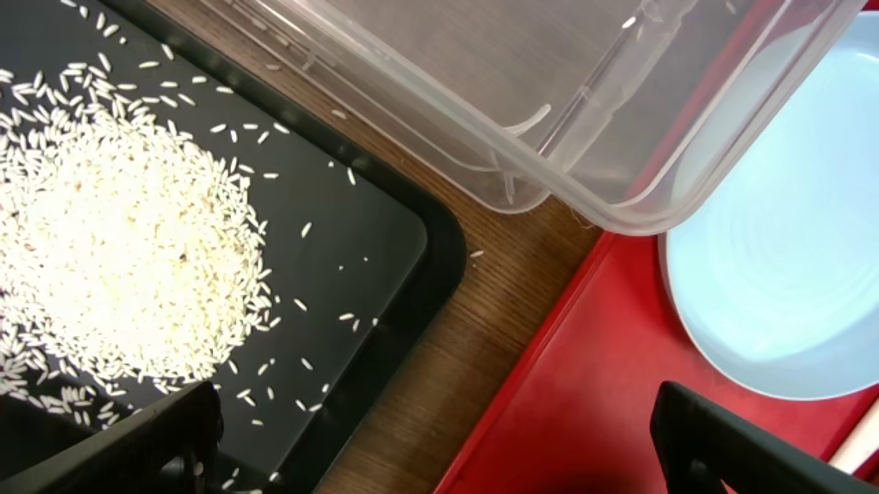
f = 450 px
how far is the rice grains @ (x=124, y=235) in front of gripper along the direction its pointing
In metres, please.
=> 0.096 m
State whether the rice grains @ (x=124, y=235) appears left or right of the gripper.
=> Left
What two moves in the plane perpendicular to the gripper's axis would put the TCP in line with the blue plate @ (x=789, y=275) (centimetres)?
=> 18.4 cm right, then 4.2 cm down
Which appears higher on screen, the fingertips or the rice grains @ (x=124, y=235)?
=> The rice grains @ (x=124, y=235)
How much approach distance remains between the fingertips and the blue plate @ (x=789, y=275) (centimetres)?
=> 13.2 cm
